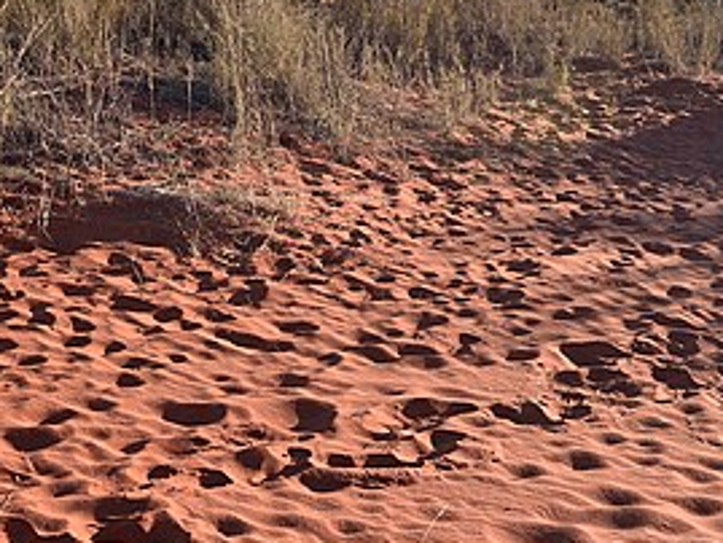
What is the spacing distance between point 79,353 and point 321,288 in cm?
155

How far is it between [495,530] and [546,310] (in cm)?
265

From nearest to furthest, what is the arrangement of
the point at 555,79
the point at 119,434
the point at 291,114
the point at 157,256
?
the point at 119,434, the point at 157,256, the point at 291,114, the point at 555,79

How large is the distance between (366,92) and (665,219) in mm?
2927

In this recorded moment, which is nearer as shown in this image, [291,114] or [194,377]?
[194,377]

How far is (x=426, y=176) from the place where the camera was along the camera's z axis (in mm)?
9392

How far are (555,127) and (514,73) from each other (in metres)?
2.02

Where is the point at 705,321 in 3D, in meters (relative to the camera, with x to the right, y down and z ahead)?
(1.70, 0.24, 6.78)

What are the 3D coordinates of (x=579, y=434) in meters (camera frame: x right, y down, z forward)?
(0.83, 0.62, 5.23)

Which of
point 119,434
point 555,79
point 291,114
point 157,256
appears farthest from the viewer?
point 555,79

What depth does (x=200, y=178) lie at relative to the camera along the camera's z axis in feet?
26.9

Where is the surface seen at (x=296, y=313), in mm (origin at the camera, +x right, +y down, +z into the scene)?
(-316, 199, 6548)

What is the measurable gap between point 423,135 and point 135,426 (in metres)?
5.64

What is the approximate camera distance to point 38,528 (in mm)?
4155

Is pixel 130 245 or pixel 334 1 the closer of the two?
pixel 130 245

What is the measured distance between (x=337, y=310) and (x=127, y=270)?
1.12 m

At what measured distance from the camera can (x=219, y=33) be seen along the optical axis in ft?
34.5

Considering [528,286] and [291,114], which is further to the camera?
[291,114]

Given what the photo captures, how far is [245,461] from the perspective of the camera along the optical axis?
15.7ft

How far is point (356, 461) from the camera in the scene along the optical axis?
16.0 feet

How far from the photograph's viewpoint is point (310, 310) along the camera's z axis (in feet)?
21.7

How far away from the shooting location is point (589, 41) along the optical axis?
47.6 ft

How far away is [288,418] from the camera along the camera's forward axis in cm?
523
